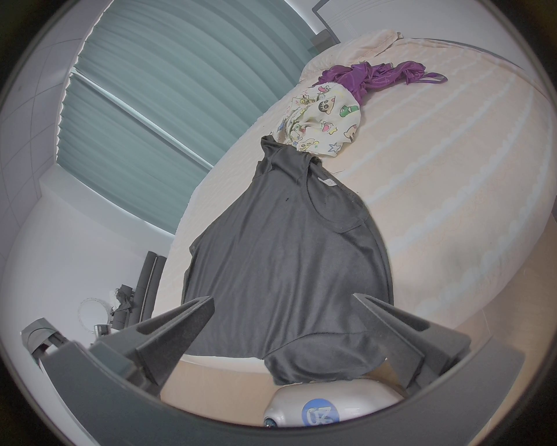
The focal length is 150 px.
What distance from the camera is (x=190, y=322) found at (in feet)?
0.205

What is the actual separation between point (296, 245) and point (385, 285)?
0.462 feet

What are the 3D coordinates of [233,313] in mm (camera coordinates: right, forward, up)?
(-87, 262, -176)

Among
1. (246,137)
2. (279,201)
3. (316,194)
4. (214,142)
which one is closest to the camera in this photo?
(316,194)

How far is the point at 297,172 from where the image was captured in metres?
0.324

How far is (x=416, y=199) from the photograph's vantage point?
0.486ft

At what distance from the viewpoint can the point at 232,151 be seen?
1.085 meters

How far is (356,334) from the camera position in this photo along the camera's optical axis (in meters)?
0.129

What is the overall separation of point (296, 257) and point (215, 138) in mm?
1707

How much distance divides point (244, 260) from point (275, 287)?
0.110 meters

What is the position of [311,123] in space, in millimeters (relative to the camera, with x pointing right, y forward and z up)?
(88, 348, 262)

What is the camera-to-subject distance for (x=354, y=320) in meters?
0.138

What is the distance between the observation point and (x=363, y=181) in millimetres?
216

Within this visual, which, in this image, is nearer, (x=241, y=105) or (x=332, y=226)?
(x=332, y=226)

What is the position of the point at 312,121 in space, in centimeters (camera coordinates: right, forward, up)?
(8.8, 34.2, 26.4)

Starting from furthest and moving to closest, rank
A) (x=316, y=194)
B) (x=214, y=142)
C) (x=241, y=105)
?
1. (x=214, y=142)
2. (x=241, y=105)
3. (x=316, y=194)

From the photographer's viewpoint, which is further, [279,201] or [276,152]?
[276,152]

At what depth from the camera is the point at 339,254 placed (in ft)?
0.611

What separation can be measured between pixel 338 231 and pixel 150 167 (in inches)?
87.80

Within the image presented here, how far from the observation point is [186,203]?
1.975 meters

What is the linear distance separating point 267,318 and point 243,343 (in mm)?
75

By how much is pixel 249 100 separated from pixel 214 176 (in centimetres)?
88.2
